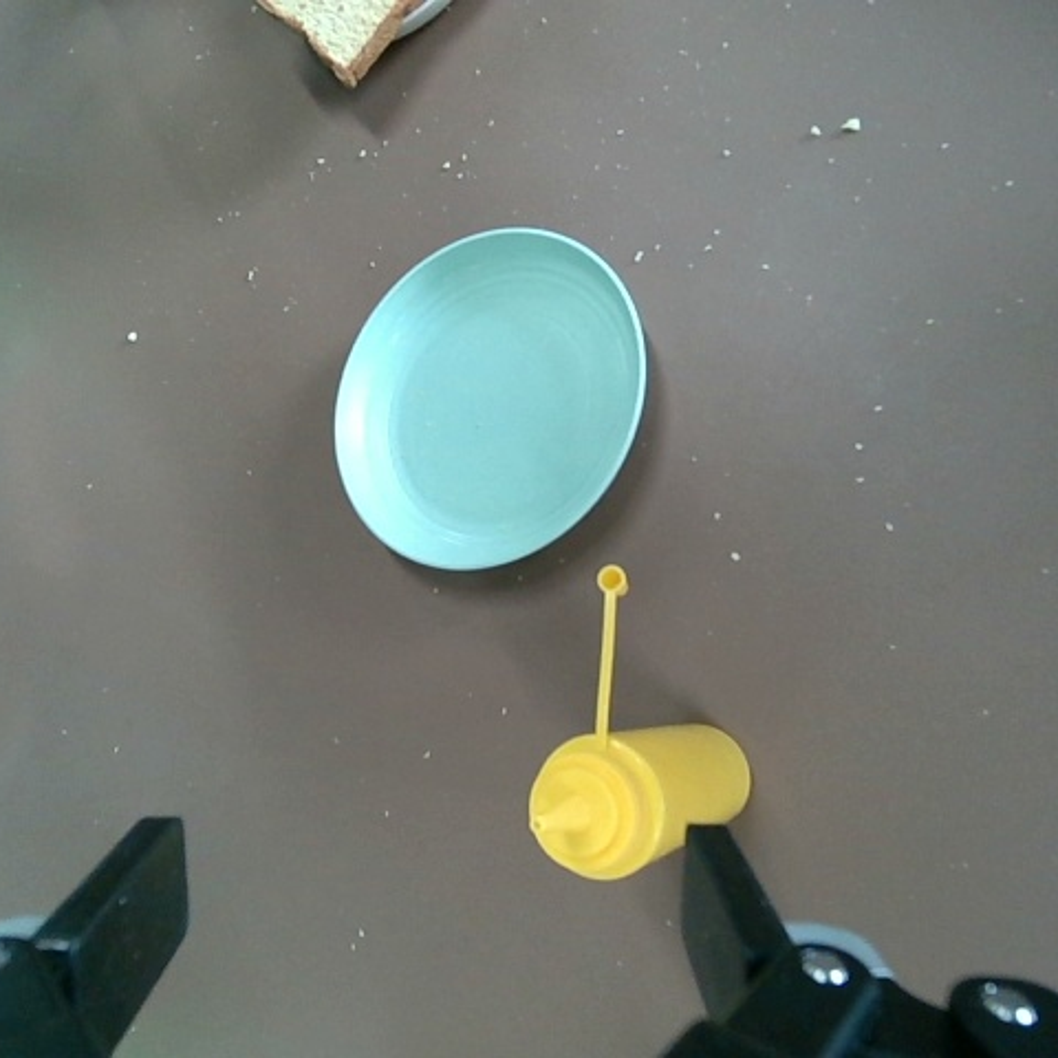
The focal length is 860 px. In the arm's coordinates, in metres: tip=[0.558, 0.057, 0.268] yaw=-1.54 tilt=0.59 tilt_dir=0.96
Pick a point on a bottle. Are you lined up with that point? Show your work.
Bottle: at (638, 801)
Going straight down, the gripper lands at: (672, 788)
Offset right in the image: about -0.004 m
Offset up in the image: about -0.002 m
Image right, in the arm's axes = (cos(yaw), sin(yaw)) = (cos(-1.54), sin(-1.54)) = (0.031, -1.000)
Image up, in the arm's axes = (-sin(yaw), cos(yaw)) = (1.000, 0.031)
Move = offset right * image right + offset up * image up = -0.004 * (0.031, -1.000) + (-0.002) * (1.000, 0.031) = (-0.002, 0.004) m
Target = tip + move = (0.558, 0.057) + (-0.002, 0.004) = (0.556, 0.061) m
Distance to move = sqrt((-0.002)^2 + 0.004^2) = 0.004 m
Lined up (within 0.02 m)? 0.004 < 0.02, so yes
